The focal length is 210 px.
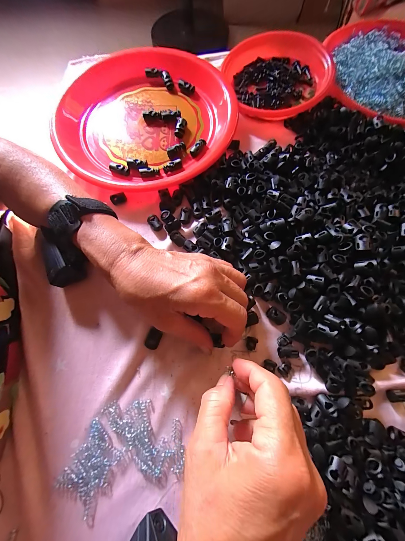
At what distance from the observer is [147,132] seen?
1.049 feet

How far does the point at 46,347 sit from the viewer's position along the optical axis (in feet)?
0.780

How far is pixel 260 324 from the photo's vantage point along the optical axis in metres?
0.241

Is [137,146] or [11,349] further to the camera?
[137,146]

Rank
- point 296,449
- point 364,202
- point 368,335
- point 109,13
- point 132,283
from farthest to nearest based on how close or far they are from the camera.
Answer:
point 109,13 > point 364,202 > point 368,335 > point 132,283 > point 296,449

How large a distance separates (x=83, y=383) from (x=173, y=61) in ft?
1.525

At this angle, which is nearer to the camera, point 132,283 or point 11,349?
point 132,283

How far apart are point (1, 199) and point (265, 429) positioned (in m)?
0.336

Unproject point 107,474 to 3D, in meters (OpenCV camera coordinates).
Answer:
(-0.091, 0.195, 0.205)

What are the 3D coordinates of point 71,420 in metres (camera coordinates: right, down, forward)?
(-0.133, 0.151, 0.218)

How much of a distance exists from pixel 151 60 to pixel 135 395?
1.544 feet

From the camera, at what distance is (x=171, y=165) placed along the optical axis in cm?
29.8

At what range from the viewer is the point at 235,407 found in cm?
18.0

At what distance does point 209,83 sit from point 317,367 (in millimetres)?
413

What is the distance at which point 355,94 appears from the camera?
0.310 m

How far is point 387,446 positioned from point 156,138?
448 mm

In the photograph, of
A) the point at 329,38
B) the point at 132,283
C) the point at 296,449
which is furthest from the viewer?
the point at 329,38

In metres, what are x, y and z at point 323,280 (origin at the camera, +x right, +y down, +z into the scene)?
(0.129, 0.010, 0.228)

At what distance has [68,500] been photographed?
0.200 m

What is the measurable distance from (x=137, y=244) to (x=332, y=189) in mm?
238

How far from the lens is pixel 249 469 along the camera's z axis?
0.387 feet

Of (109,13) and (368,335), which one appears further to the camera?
(109,13)

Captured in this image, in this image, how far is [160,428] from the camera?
0.709 ft
